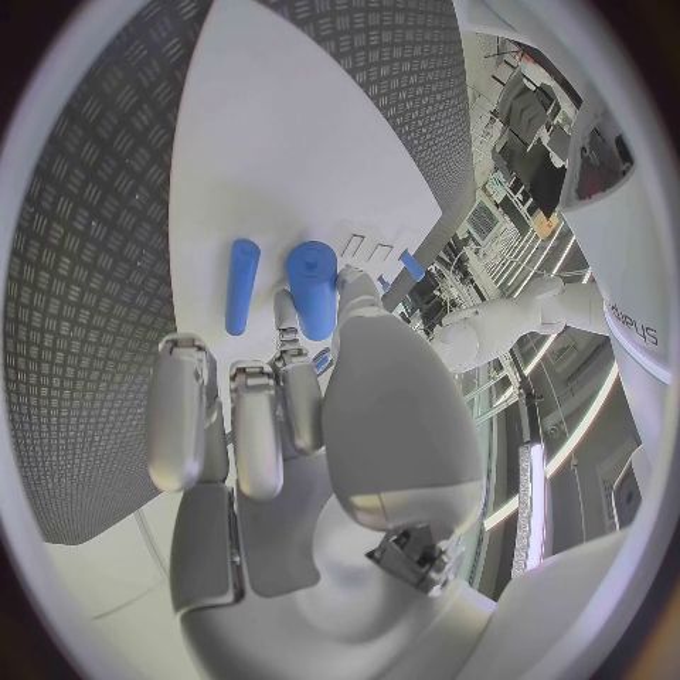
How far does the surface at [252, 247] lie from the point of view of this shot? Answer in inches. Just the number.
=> 3.4
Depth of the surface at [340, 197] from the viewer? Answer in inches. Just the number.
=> 4.6
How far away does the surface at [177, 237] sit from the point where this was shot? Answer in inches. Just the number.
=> 2.5
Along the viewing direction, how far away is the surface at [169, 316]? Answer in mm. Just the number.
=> 86
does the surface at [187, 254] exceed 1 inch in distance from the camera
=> Yes.
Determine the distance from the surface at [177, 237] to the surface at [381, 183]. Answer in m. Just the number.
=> 0.144
